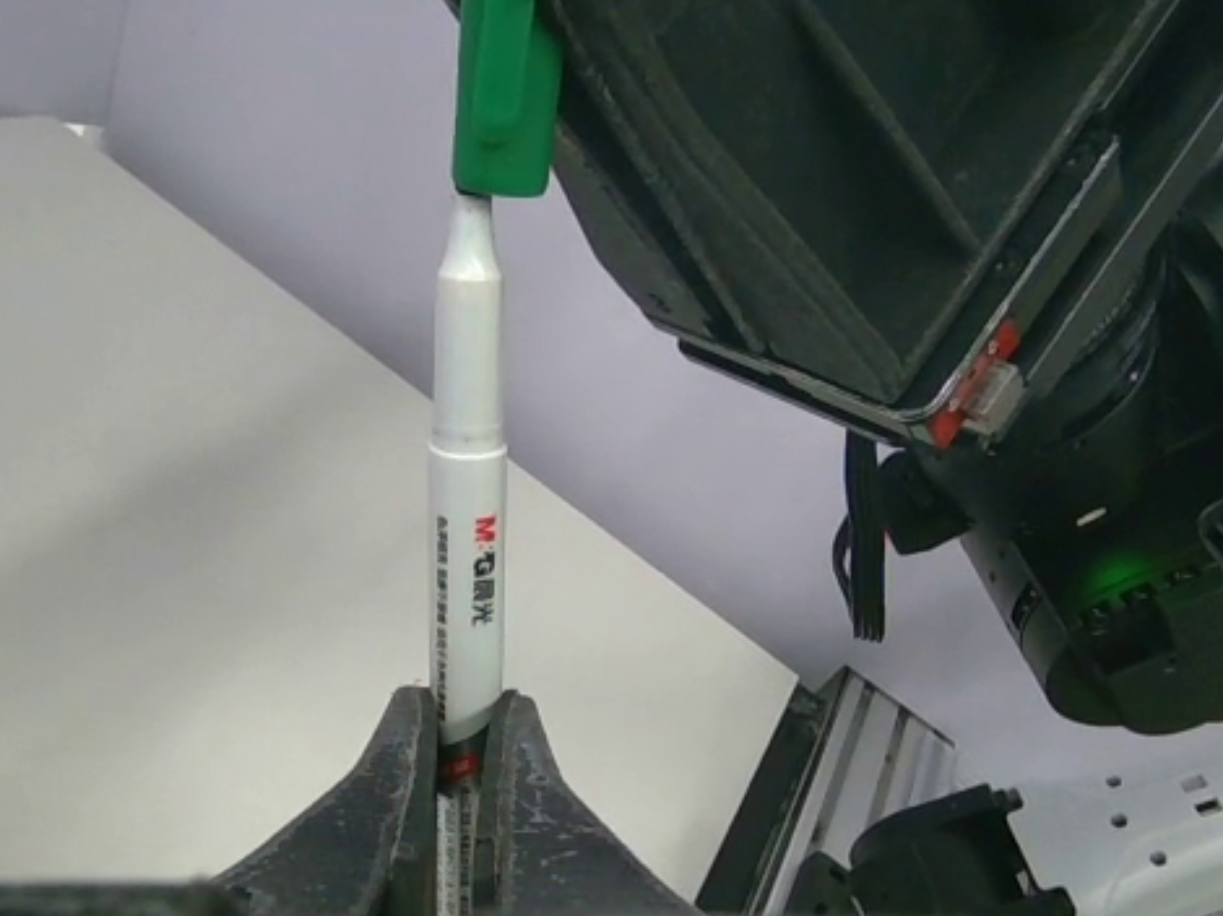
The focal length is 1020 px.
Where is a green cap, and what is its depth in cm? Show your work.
Location: (506, 58)
Endpoints: (460, 80), (558, 85)
Span in the image = sqrt((558 - 460)^2 + (85 - 80)^2) = 98 px
Real span ≈ 1.1 cm
Distance from the camera = focal length * real span / span in the image = 1020 * 1.1 / 98 = 11.4 cm
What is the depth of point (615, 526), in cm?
75.3
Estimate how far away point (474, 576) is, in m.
0.132
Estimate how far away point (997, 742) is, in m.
0.702
